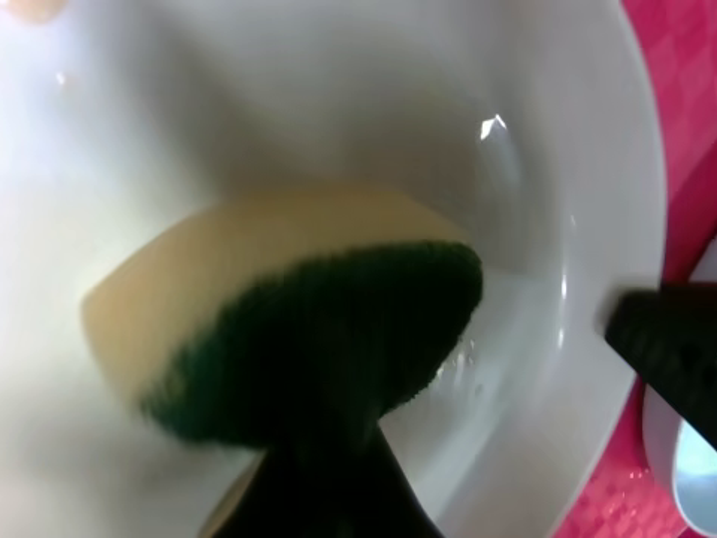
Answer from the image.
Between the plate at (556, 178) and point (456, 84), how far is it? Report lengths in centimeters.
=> 4
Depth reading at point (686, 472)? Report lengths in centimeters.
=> 21
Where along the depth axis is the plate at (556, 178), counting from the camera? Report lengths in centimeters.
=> 11
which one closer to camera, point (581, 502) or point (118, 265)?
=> point (118, 265)
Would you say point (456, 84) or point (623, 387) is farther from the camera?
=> point (623, 387)
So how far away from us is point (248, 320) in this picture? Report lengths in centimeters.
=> 8
